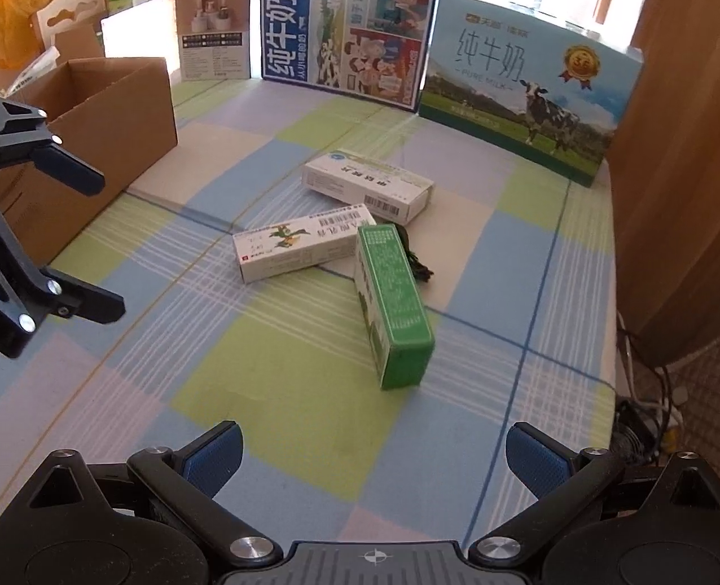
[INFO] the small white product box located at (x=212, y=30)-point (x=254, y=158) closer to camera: Point (x=254, y=158)
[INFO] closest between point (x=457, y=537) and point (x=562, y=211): Point (x=457, y=537)
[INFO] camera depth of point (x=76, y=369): 279 mm
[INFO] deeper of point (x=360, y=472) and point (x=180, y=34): Point (x=180, y=34)
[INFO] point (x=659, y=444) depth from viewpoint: 488 mm
